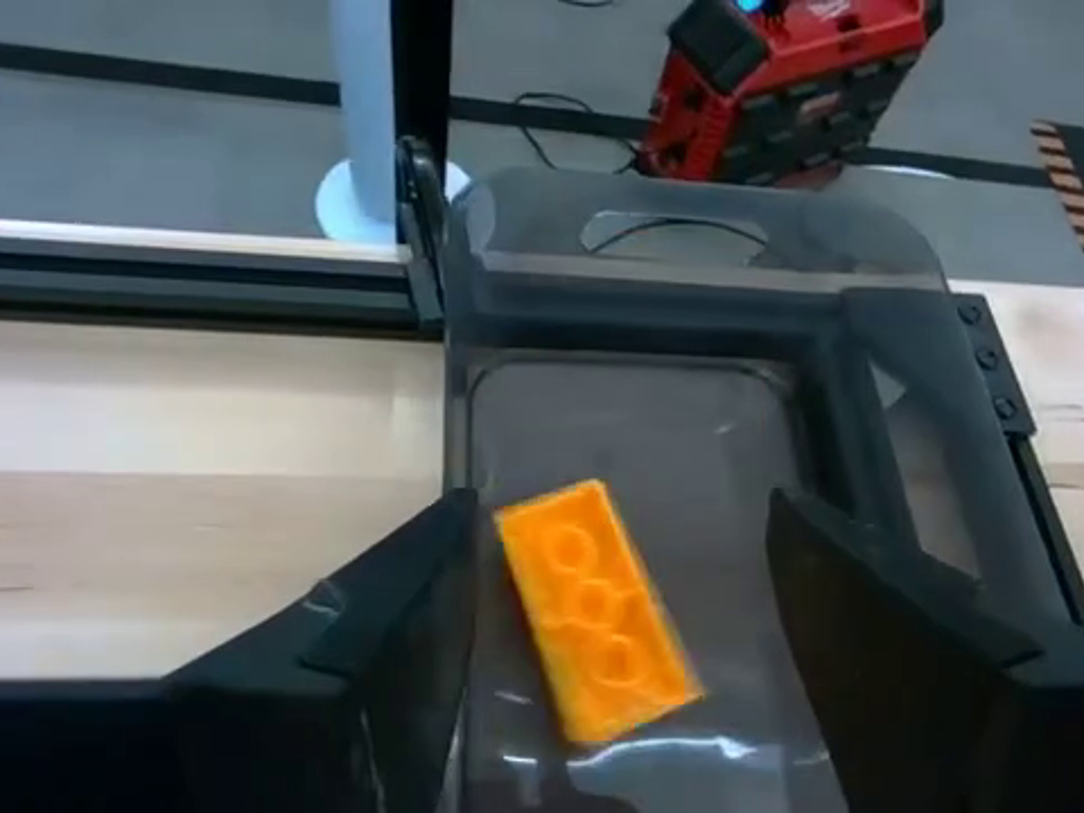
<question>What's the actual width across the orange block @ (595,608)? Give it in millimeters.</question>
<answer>34 millimeters</answer>
